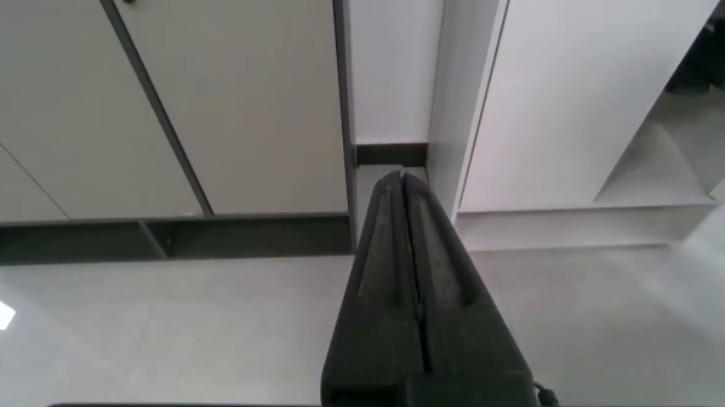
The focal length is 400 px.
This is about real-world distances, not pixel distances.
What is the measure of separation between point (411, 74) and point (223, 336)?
58.3 cm

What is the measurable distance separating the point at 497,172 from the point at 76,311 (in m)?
0.75

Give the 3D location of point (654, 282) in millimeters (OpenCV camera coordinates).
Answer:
(545, 148, 721)

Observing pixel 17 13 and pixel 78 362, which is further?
pixel 78 362

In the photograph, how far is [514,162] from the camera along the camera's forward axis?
1.935ft

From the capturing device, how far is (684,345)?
646 mm

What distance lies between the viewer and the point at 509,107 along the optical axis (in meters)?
0.52

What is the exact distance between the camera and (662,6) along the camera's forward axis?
42.4 cm

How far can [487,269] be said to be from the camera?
2.449 ft

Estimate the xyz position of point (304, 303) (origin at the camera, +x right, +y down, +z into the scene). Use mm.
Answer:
(-101, 177, 702)

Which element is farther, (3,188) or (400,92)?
(400,92)

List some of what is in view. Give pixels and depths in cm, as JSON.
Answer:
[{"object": "floor", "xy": [164, 330], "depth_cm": 67.4}]

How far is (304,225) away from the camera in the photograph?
0.78 m

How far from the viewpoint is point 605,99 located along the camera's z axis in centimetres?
51.1

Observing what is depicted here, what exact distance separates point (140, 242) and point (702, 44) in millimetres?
1007

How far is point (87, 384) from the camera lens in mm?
618

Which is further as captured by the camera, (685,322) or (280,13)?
(685,322)

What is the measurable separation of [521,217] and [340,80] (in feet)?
1.57
